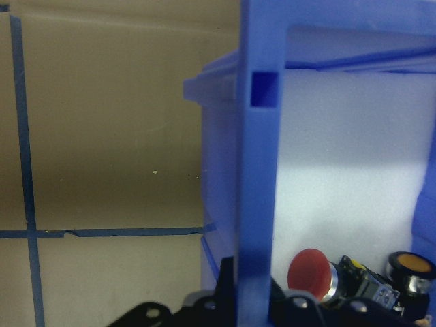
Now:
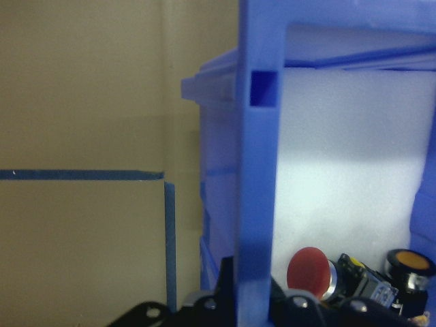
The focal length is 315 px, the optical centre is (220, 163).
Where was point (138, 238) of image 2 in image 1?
out of view
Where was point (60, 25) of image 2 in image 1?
out of view
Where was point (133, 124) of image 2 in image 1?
out of view
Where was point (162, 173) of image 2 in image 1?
[6, 6]
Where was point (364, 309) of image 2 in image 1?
on the gripper
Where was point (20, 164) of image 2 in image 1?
out of view
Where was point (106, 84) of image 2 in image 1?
out of view
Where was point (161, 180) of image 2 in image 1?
[5, 13]
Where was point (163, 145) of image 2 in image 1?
out of view
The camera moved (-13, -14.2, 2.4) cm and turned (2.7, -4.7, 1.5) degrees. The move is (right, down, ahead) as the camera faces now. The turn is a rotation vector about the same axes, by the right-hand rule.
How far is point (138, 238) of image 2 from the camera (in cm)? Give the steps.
Match in image 1: out of view, so can't triangulate
Depth by eye ~ 31.0 cm
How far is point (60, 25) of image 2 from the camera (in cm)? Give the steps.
Match in image 1: out of view, so can't triangulate
Depth by eye ~ 26.8 cm
